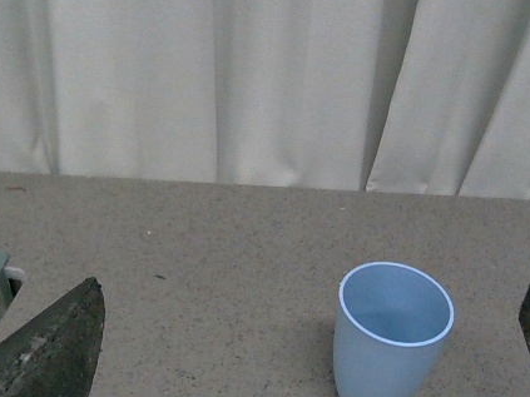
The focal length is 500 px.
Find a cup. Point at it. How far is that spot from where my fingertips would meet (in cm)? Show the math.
Where the fingertips would meet: at (305, 310), depth ≈ 10.2 cm
Cup: at (395, 316), depth ≈ 39.8 cm
Ahead = object depth − fingertip depth = 39.8 − 10.2 = 29.6 cm
Right of the fingertips ≈ 9.7 cm
Down from the fingertips ≈ 6.7 cm
Distance = √(ahead² + right² + down²) = √(29.6² + 9.7² + 6.7²) = 31.9 cm
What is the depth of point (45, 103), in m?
0.610
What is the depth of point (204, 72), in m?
0.572
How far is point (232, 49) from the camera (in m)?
0.568
